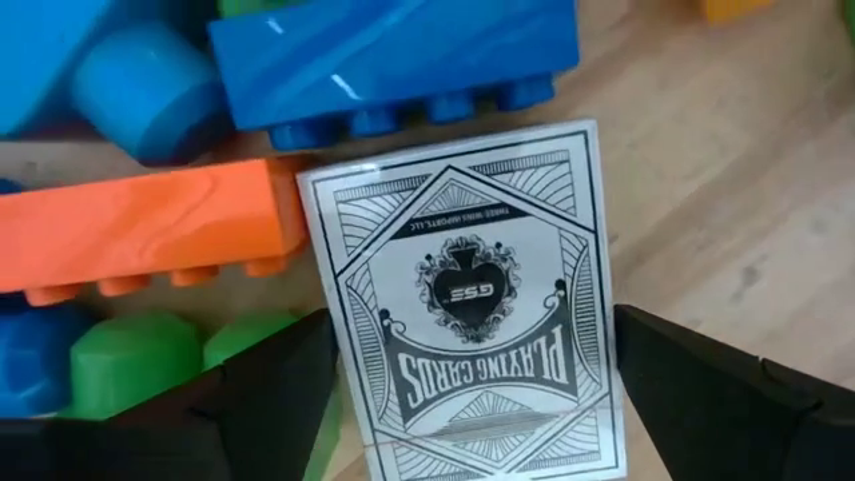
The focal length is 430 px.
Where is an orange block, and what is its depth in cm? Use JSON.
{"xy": [140, 241], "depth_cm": 8.5}
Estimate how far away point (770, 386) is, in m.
0.064
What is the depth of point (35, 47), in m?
0.079
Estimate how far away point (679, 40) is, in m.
0.102
